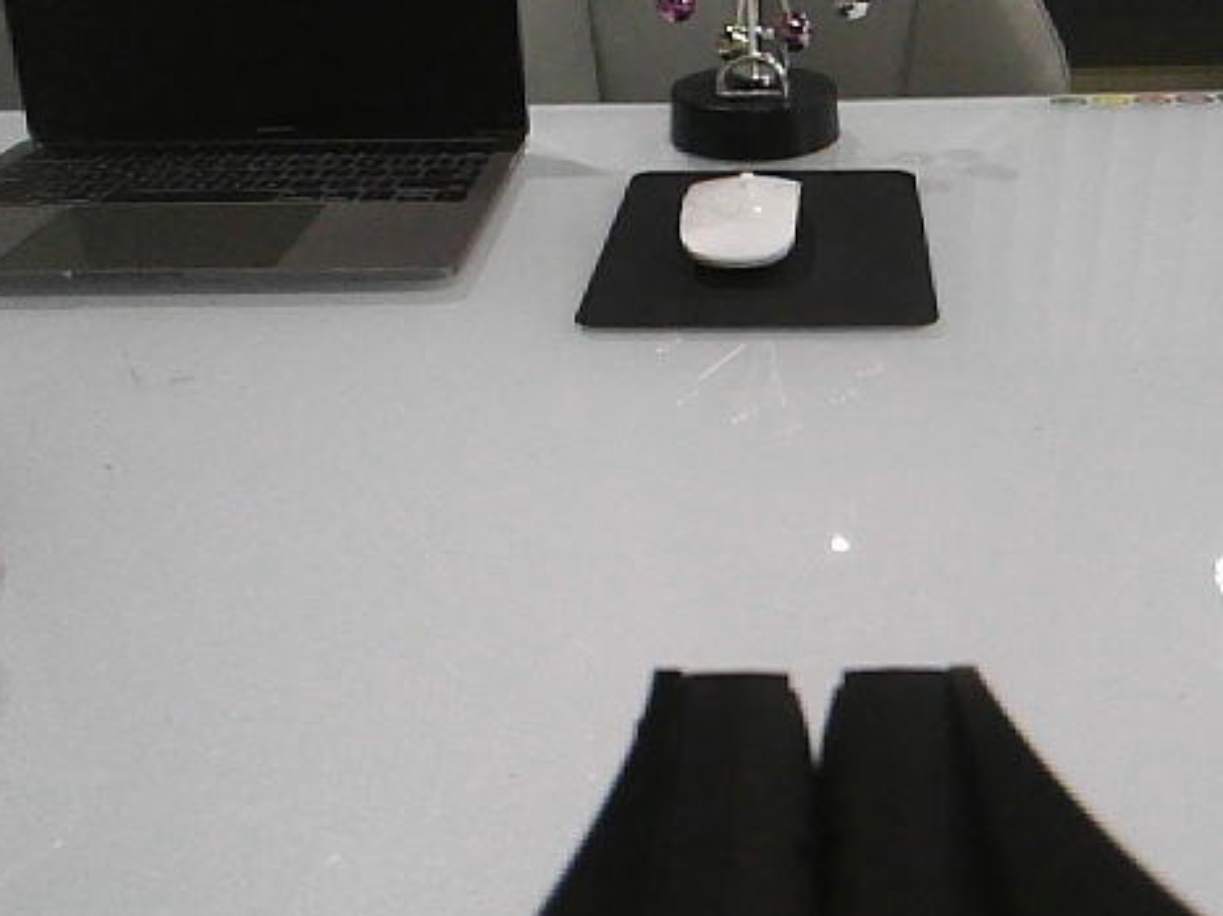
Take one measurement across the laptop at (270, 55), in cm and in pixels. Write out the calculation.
Real size ~ 29.6 cm
Edge pixels: (17, 55), (518, 55)
Size in the image = 518 - 17 = 501 px
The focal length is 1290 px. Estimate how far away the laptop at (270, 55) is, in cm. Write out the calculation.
Depth = focal length * real size / size in the image = 1290 * 29.6 / 501 = 76.2 cm
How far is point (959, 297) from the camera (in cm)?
59.8
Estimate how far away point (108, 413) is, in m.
0.512
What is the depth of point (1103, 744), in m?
0.349
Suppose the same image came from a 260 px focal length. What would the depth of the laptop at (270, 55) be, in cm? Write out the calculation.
Depth = focal length * real size / size in the image = 260 * 29.6 / 501 = 15.4 cm
